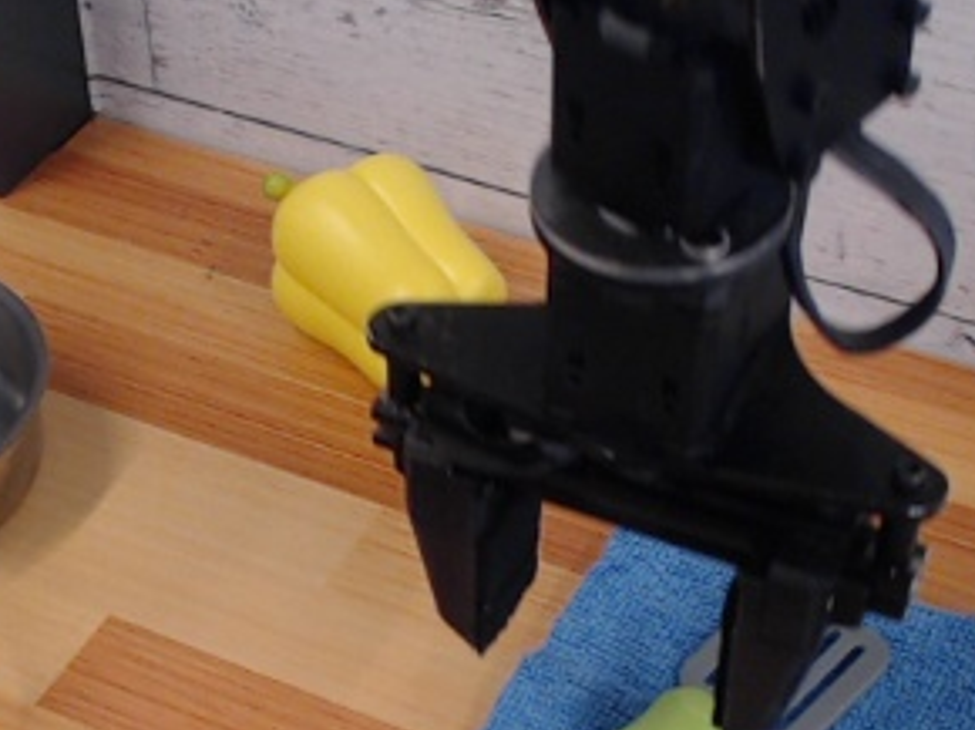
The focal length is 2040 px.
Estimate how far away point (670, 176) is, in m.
0.291
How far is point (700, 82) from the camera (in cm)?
27.8
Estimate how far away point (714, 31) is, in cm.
27.9
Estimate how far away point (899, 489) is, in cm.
32.8
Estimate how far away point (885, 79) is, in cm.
29.9
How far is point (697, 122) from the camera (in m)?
0.283
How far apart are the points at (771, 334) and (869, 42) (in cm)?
7.3
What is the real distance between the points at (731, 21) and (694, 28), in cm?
0.5
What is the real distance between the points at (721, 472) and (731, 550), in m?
0.024
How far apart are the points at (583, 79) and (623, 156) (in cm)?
1.3
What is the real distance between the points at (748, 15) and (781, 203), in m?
0.047
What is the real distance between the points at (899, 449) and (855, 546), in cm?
1.9
